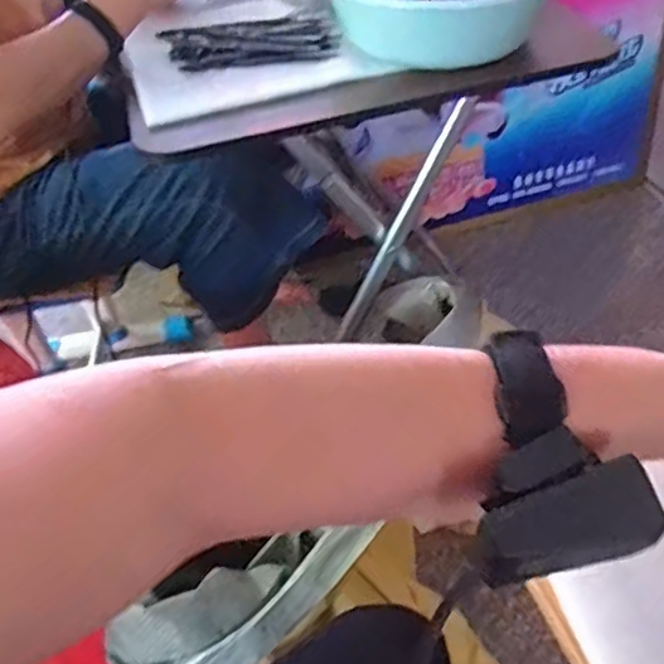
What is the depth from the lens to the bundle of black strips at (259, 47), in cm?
90.3
